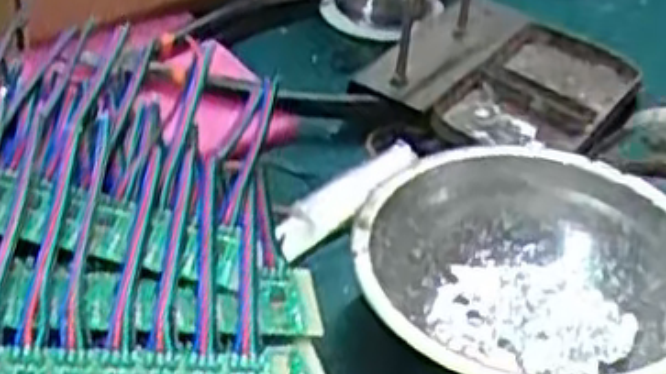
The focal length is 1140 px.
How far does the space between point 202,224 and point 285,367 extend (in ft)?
0.21

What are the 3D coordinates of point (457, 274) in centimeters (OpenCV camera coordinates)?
(4.8, 3.4, 44.2)

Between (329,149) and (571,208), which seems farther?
(329,149)

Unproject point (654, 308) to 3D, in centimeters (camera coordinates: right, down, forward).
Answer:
(11.9, 4.5, 42.3)

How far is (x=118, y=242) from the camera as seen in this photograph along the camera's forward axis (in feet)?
1.19

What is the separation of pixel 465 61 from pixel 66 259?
0.26 metres

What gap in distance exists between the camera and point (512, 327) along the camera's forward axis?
1.379 feet

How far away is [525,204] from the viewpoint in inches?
17.94

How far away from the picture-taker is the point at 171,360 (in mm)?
328

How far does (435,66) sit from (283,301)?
23.6 cm

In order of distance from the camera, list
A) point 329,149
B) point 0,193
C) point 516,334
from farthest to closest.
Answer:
point 329,149, point 516,334, point 0,193

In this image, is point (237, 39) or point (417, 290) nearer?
point (417, 290)

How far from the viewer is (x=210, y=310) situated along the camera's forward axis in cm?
34.7

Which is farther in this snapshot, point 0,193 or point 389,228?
point 389,228

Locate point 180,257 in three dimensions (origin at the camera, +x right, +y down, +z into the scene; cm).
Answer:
(-4.7, 2.2, 36.0)

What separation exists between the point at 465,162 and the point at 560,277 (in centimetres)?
5.9

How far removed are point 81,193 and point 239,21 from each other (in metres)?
0.23

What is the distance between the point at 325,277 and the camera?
0.45 m

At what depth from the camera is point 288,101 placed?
20.48 inches

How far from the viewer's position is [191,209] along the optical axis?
1.255 ft

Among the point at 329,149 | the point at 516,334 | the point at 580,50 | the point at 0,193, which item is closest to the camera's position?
the point at 0,193

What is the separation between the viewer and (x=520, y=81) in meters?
0.53

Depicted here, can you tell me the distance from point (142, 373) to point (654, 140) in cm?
15.8
